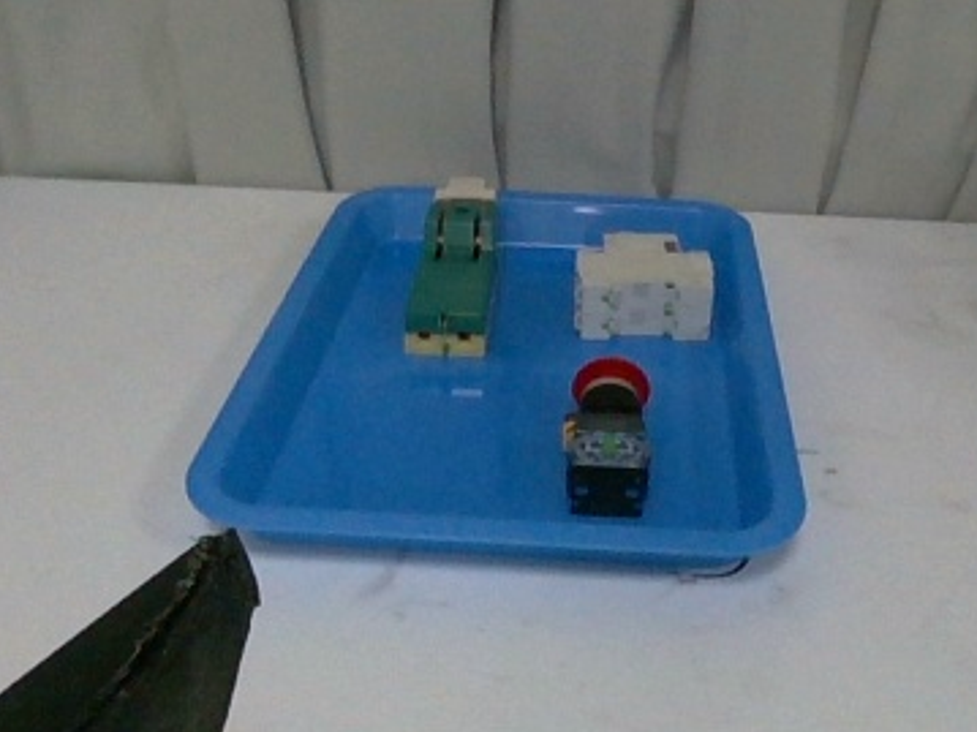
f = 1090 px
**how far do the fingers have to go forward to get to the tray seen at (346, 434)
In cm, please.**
35.4 centimetres

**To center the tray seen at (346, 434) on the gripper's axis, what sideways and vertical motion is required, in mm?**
120 millimetres to the left, 245 millimetres down

